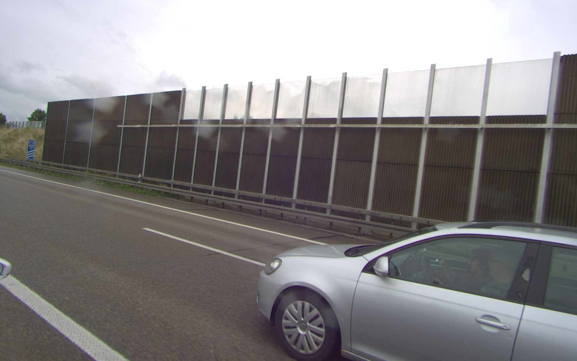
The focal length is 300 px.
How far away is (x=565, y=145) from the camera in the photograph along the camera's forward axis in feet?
33.4

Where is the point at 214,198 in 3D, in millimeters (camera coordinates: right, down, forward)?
(-4249, 517, 16761)

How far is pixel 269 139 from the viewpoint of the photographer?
658 inches

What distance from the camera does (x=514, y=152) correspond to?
1088 cm

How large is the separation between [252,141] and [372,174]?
23.8 feet

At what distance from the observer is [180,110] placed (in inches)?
820

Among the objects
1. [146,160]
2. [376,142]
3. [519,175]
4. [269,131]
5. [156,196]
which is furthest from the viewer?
[146,160]

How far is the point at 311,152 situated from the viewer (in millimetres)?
15197

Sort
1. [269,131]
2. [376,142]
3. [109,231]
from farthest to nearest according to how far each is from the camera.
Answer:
[269,131], [376,142], [109,231]

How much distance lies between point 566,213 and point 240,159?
14754mm

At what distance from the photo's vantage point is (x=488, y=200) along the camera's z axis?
11.2 m

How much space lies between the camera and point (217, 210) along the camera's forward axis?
15817 mm

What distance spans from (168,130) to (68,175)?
1272 centimetres

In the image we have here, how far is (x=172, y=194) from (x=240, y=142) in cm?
604

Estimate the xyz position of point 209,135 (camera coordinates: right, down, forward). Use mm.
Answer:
(-5212, -3282, 19152)

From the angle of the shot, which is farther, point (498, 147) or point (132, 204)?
point (132, 204)

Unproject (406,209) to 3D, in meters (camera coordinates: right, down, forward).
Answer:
(5.00, 0.87, 12.70)

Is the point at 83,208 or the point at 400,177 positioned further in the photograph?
the point at 400,177

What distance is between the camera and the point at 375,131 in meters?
13.6

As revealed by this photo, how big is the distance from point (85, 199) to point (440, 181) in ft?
49.5

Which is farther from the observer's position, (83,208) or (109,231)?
(83,208)

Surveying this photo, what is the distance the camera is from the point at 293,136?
623 inches

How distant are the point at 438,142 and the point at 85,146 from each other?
2928 cm
